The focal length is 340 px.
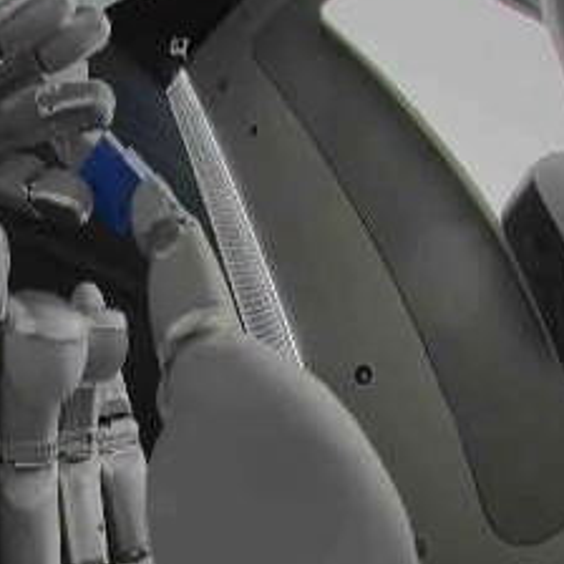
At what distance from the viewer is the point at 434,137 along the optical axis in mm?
1511

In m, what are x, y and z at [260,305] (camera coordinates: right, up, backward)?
(-0.116, -0.103, -1.857)

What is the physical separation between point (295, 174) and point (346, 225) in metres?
0.393

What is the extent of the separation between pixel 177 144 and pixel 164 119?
8.08 inches

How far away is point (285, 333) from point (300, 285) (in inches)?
8.23

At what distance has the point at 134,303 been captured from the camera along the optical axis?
1128 millimetres

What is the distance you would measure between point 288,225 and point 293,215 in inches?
2.02

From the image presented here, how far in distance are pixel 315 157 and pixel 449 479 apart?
54.23 inches

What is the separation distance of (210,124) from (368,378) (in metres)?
1.733

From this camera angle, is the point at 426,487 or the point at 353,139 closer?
the point at 426,487

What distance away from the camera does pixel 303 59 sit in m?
1.995

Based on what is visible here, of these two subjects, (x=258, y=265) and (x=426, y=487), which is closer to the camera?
(x=426, y=487)

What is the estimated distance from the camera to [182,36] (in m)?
2.551

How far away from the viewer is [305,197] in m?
1.838

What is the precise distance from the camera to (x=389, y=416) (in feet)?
4.672

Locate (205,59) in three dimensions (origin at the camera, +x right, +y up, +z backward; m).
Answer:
(-0.516, 1.446, -2.518)

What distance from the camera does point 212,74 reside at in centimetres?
243.9

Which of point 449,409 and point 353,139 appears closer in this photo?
point 449,409

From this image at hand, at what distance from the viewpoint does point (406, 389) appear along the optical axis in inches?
55.64

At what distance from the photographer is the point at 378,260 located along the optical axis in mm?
1582

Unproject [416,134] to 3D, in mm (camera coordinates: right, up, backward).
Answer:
(659, 561, -1583)
